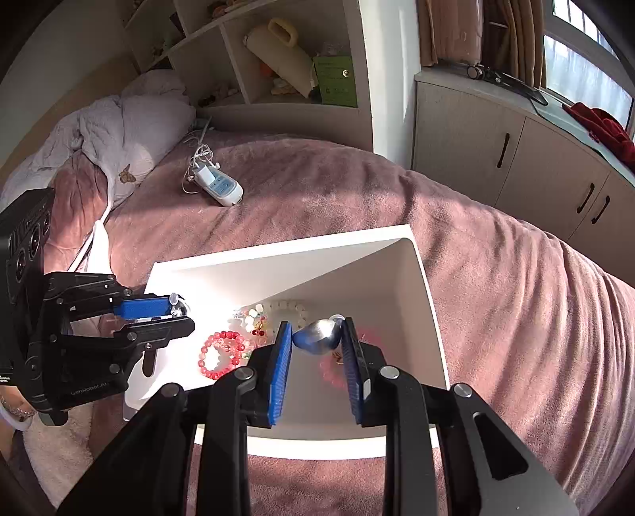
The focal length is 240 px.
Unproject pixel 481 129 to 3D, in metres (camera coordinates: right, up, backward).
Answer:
(0.503, 0.414, -0.539)

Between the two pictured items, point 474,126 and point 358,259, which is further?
point 474,126

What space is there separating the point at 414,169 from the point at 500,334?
30.61 inches

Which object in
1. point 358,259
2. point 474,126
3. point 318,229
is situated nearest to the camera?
point 358,259

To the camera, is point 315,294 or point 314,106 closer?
point 315,294

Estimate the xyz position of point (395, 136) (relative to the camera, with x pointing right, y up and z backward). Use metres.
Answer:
(0.216, 0.352, -0.586)

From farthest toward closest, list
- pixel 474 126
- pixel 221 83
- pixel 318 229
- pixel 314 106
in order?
1. pixel 221 83
2. pixel 474 126
3. pixel 314 106
4. pixel 318 229

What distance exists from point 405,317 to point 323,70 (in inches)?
19.20

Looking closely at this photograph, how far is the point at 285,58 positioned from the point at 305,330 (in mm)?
619

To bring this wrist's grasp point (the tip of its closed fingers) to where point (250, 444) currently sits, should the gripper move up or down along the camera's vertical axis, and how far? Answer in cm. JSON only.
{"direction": "down", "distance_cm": 9.0}

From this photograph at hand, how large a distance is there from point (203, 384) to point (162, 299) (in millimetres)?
161

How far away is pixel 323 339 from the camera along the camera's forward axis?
112mm

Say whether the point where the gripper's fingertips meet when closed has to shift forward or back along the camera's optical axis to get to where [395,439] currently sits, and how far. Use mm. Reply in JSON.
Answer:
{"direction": "back", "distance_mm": 79}

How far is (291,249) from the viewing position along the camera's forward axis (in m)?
0.22

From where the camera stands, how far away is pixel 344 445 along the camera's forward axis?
12.5cm

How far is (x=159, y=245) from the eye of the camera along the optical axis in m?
0.42

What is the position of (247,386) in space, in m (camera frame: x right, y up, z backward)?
(-0.024, -0.042, -0.074)

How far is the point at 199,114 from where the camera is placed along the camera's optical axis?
0.71m

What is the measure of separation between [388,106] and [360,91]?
0.404 feet

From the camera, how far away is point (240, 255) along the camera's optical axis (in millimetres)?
229

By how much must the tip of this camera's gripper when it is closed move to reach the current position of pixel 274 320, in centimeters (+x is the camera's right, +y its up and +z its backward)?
(-5.4, -3.2, -16.0)

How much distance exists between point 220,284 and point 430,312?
219 mm

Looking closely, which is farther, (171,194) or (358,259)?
(171,194)

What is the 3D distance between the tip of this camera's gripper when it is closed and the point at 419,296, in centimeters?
10.7

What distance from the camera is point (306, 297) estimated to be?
28.9 cm

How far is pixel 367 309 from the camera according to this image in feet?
0.90

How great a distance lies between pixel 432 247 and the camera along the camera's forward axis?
0.30 m
